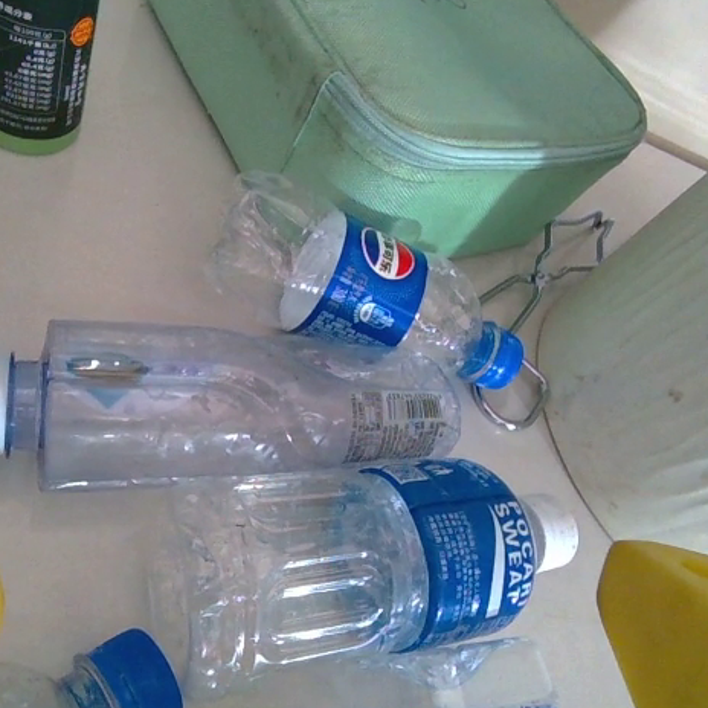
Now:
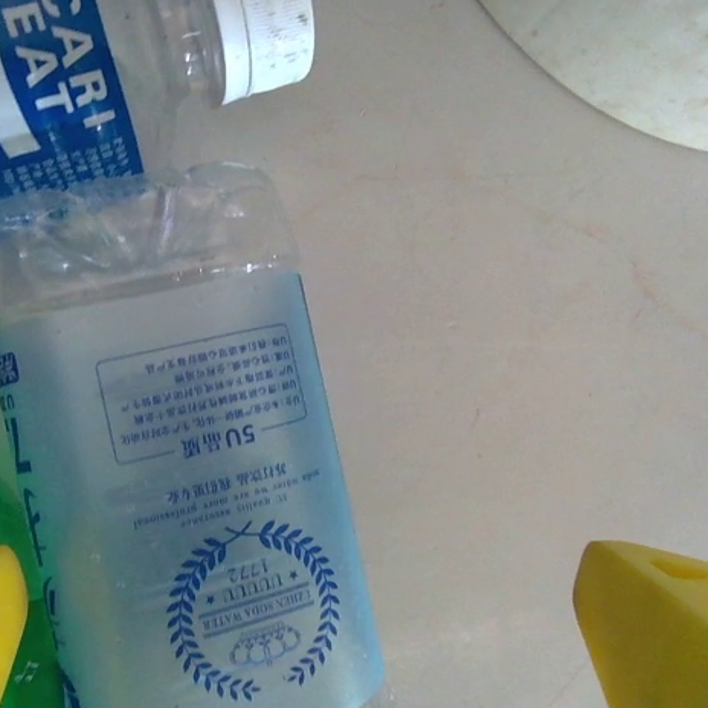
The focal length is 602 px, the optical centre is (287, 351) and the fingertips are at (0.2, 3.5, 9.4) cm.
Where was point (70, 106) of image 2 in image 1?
[518, 596]
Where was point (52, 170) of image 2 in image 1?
[492, 623]
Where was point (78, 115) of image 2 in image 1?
[518, 600]
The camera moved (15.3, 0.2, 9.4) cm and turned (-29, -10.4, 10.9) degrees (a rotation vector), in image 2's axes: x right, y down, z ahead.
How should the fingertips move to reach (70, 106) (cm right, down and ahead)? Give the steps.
In image 1: (518, 596)
Lens distortion: small
Without the rotation = (518, 596) rotated by (29, 10.4, -10.9) degrees = (654, 227)
Parallax in x = 654 - 70 = 584 px
Pixels from centre = 654 - 287 = 367 px
Depth = (focal length · move right - pixels from centre · move ahead) / parallax = (602 · 15.3 - 367 · 9.4) / 584 = (9210.6 - 3449.8) / 584 = 5760.8 / 584 = 9.9 cm
Right of the camera = (x - centre x) · depth / focal length = (70 - 287) · 9.9 / 602 = -3.6 cm
Down from the camera = (y - centre y) · depth / focal length = (106 - 351) · 9.9 / 602 = -4.0 cm
Offset = (right, down, depth) - fingertips = (-3.6, -4.0, 9.9) - (0.2, 3.5, 9.4) = (-3.8, -7.5, 0.5) cm
Would closing now pinch that exact spot? no
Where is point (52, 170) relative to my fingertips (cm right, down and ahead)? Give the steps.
In image 1: (492, 623)
Lens distortion: small
Without the rotation = (492, 623) rotated by (29, 10.4, -10.9) degrees = (624, 257)
Parallax in x = 624 - 52 = 572 px
Pixels from centre = 624 - 287 = 337 px
Depth = (focal length · move right - pixels from centre · move ahead) / parallax = (602 · 15.3 - 337 · 9.4) / 572 = (9210.6 - 3167.8) / 572 = 6042.8 / 572 = 10.6 cm
Right of the camera = (x - centre x) · depth / focal length = (52 - 287) · 10.6 / 602 = -4.1 cm
Down from the camera = (y - centre y) · depth / focal length = (170 - 351) · 10.6 / 602 = -3.2 cm
Offset = (right, down, depth) - fingertips = (-4.1, -3.2, 10.6) - (0.2, 3.5, 9.4) = (-4.3, -6.7, 1.2) cm
Would closing now pinch that exact spot? no
